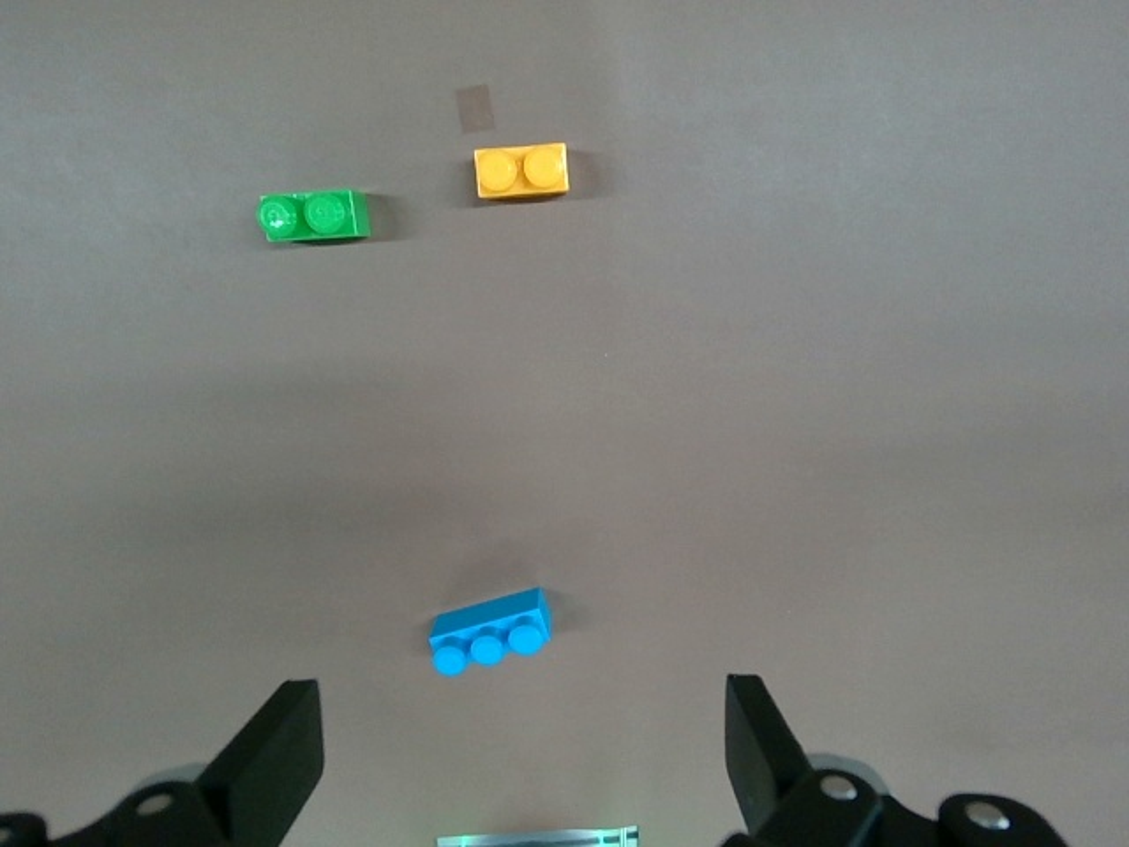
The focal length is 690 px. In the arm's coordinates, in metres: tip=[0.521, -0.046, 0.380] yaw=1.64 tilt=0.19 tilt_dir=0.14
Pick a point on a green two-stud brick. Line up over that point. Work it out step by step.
Green two-stud brick: pixel (314, 216)
Spot straight below the gripper: (549, 375)
Offset right in the picture ≈ -0.154 m
Offset up in the picture ≈ 0.122 m
Picture right, in the arm's axes = (cos(yaw), sin(yaw)) = (cos(1.64), sin(1.64)) = (-0.069, 0.998)
Picture up, in the arm's axes = (-sin(yaw), cos(yaw)) = (-0.998, -0.069)
Move = offset right · picture right + offset up · picture up = -0.154 · (-0.069, 0.998) + 0.122 · (-0.998, -0.069) = (-0.111, -0.162) m
Target = tip + move = (0.521, -0.046) + (-0.111, -0.162) = (0.410, -0.208) m
Length of the move = √((-0.111)² + (-0.162)²) = 0.196 m
Lined up to begin with (within 0.02 m)? 0.196 ≥ 0.02, so no
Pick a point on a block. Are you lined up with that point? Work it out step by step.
Block: pixel (487, 630)
Spot straight below the gripper: (549, 375)
Offset right in the picture ≈ -0.055 m
Offset up in the picture ≈ -0.199 m
Picture right, in the arm's axes = (cos(yaw), sin(yaw)) = (cos(1.64), sin(1.64)) = (-0.069, 0.998)
Picture up, in the arm's axes = (-sin(yaw), cos(yaw)) = (-0.998, -0.069)
Move = offset right · picture right + offset up · picture up = -0.055 · (-0.069, 0.998) + (-0.199) · (-0.998, -0.069) = (0.202, -0.041) m
Target = tip + move = (0.521, -0.046) + (0.202, -0.041) = (0.723, -0.087) m
Length of the move = √(0.202² + (-0.041)²) = 0.206 m
Lined up (within 0.02 m)? 0.206 ≥ 0.02, so no
